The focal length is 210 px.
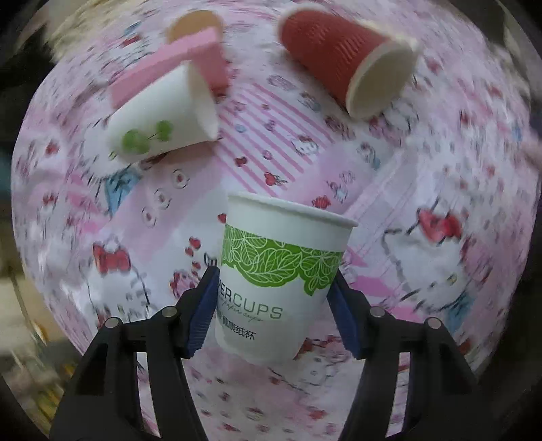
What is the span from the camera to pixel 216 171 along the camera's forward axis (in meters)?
0.163

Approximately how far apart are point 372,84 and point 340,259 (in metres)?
0.130

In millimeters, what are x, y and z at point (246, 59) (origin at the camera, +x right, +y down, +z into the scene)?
(-29, -175, 182)

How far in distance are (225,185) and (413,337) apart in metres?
0.156

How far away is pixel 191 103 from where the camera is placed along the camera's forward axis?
0.109 m

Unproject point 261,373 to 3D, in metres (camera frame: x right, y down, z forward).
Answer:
(-0.008, 0.124, 0.132)

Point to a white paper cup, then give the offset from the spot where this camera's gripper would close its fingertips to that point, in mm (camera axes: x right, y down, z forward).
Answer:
(283,292), offset (5, -3, -46)

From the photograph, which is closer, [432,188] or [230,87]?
[432,188]

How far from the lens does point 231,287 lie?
0.300 feet

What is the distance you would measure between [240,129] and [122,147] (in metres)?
0.100

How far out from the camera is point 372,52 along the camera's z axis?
0.308 ft

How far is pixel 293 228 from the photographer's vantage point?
0.082 meters

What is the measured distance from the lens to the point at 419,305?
131 mm

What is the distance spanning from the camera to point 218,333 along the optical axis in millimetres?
99

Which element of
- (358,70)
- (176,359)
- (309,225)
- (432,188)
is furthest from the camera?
(432,188)

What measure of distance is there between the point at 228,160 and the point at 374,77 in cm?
13.4

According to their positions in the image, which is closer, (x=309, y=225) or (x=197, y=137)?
(x=309, y=225)

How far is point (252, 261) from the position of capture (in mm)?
86
